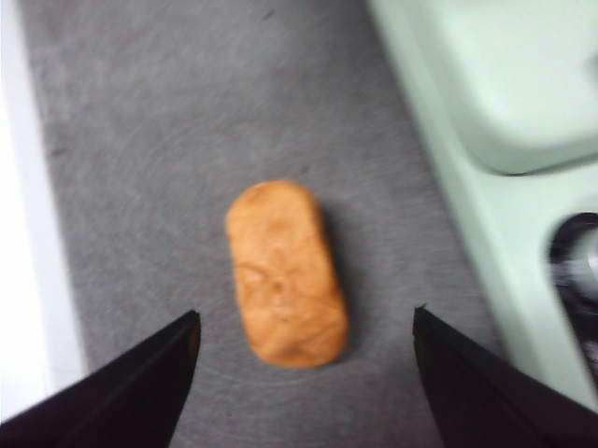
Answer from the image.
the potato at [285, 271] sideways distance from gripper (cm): left: 1.0
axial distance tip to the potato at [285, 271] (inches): 2.6
